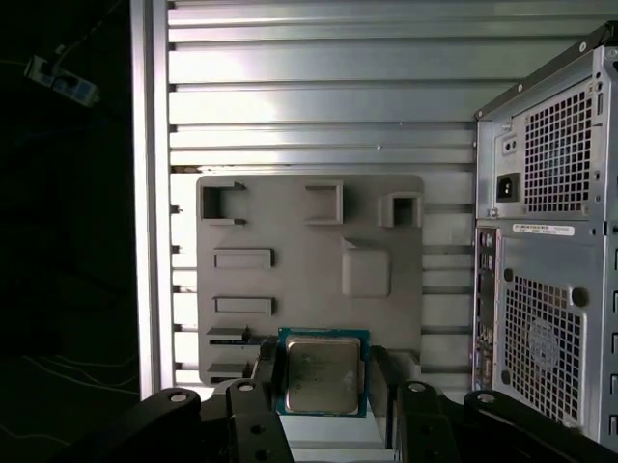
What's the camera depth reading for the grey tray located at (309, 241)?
Roughly 0.368 metres from the viewpoint.
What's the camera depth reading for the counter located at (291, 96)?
Roughly 0.369 metres from the viewpoint.
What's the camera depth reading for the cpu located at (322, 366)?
Roughly 0.154 metres from the viewpoint.
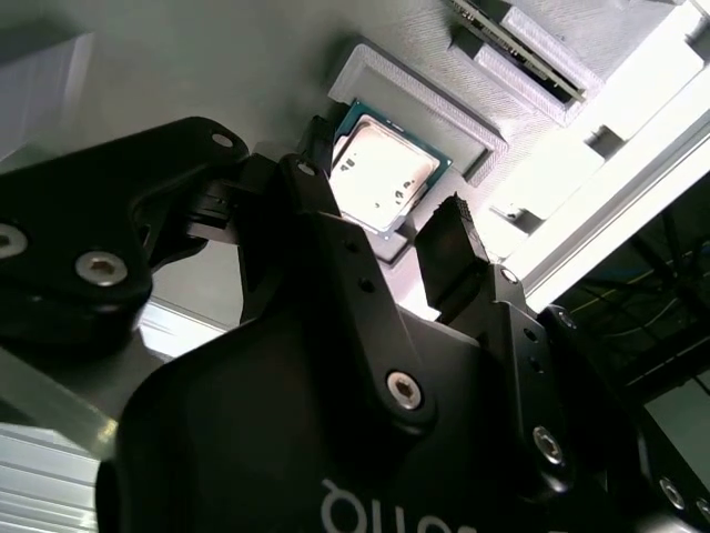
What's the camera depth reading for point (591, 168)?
Roughly 0.166 metres from the viewpoint.
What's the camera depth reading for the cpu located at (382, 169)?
Roughly 0.142 metres from the viewpoint.
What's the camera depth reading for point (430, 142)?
Roughly 0.141 metres from the viewpoint.
